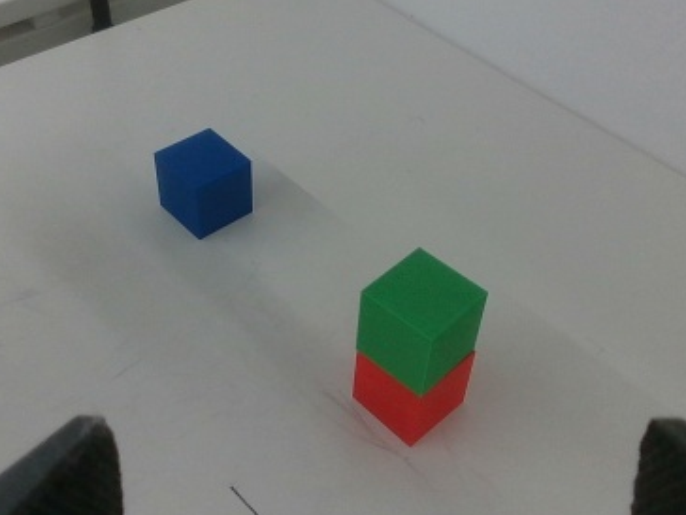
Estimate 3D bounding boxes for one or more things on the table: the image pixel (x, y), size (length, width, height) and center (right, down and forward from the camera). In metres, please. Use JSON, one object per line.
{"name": "red cube", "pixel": [409, 415], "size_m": [0.068, 0.033, 0.048], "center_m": [0.041, 0.088, 0.513]}
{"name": "blue cube", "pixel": [204, 182], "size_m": [0.053, 0.051, 0.055], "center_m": [-0.101, -0.047, 0.621]}

